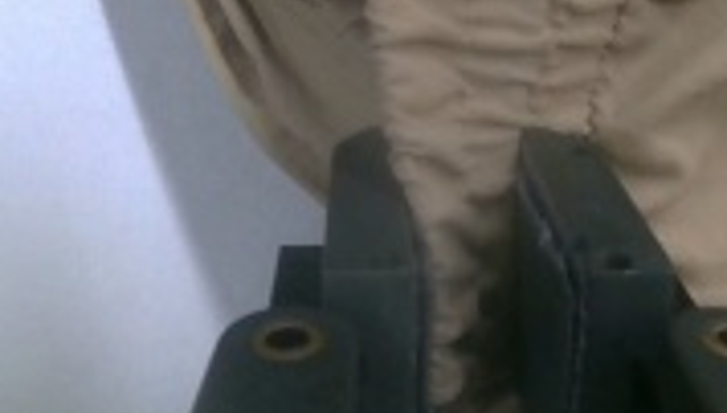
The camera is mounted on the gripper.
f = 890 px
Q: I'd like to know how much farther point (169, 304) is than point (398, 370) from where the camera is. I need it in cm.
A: Approx. 6.0 centimeters
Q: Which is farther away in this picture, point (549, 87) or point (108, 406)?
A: Point (108, 406)
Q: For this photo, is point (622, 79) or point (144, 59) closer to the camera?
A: Point (622, 79)
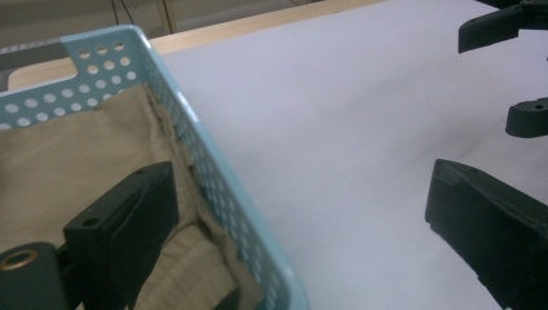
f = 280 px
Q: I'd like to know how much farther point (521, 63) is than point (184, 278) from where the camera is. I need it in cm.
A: Approx. 24.5 centimeters
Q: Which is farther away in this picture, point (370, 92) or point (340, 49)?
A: Point (340, 49)
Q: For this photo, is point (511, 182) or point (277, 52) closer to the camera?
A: Point (511, 182)
